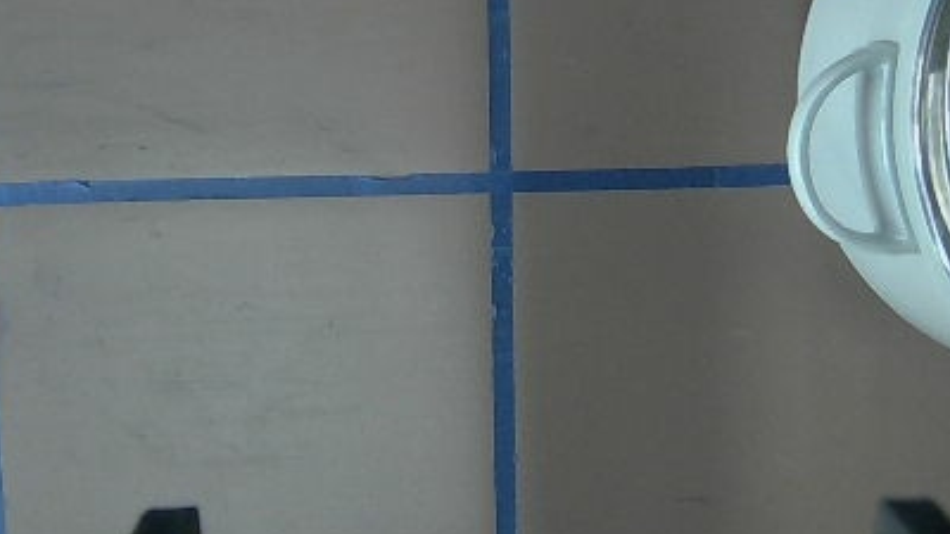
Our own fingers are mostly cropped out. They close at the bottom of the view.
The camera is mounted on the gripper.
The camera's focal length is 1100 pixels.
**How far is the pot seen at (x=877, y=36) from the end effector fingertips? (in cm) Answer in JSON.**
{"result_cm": 28.3}

